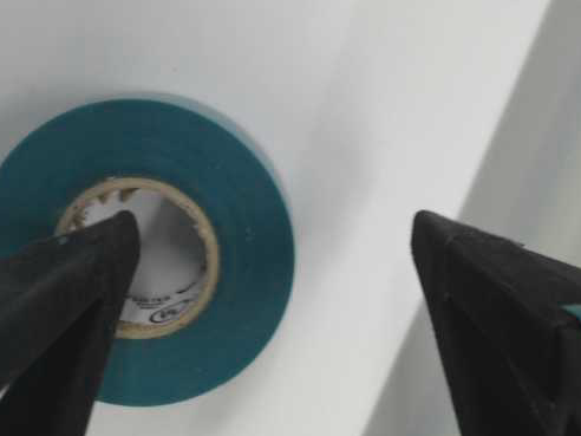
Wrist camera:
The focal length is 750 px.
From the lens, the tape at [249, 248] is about 169 millimetres away.
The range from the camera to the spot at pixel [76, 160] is 160 millimetres.
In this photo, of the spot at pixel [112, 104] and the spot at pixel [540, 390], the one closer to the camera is the spot at pixel [540, 390].
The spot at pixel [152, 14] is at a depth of 171 millimetres.
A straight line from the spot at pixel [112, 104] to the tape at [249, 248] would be 44 millimetres long.
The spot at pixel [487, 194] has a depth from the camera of 186 millimetres.
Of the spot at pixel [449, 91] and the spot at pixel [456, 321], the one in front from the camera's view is the spot at pixel [456, 321].
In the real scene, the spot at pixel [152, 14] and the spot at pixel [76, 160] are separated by 39 millimetres, point to point.
